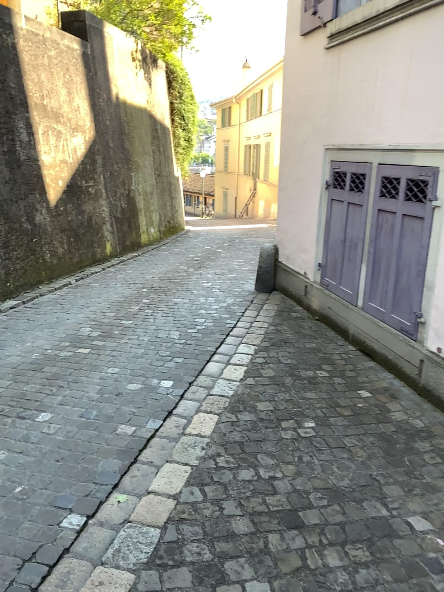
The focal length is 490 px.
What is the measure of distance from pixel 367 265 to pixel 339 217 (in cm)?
62

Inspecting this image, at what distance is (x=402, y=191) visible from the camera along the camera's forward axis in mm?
3410

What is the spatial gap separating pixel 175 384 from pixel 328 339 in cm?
152

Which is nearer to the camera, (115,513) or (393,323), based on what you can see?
(115,513)

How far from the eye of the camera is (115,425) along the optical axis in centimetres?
271

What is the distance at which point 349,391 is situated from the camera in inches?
128

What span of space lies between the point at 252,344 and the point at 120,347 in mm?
1050

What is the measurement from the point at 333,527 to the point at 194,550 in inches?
23.3

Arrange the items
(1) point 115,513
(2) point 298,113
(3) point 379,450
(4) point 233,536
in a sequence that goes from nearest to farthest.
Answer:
1. (4) point 233,536
2. (1) point 115,513
3. (3) point 379,450
4. (2) point 298,113

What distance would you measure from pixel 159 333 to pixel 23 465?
2037 mm

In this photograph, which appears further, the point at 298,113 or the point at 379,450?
the point at 298,113

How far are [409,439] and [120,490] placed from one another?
1595 mm

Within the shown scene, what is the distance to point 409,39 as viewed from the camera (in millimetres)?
3195

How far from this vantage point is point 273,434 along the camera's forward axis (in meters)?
2.63

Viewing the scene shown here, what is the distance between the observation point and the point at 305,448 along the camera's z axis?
2535 mm

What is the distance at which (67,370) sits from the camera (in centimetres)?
343

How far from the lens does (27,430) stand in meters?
2.63

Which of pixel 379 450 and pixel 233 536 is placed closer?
pixel 233 536

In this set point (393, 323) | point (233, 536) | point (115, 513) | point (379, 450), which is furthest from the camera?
point (393, 323)

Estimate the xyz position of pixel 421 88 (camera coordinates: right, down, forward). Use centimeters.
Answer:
(125, -130, 310)

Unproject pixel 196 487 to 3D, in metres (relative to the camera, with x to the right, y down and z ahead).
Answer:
(-0.12, 0.84, 2.15)

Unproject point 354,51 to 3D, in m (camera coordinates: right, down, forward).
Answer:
(1.03, -1.91, 3.88)

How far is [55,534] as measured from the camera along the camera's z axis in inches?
75.1
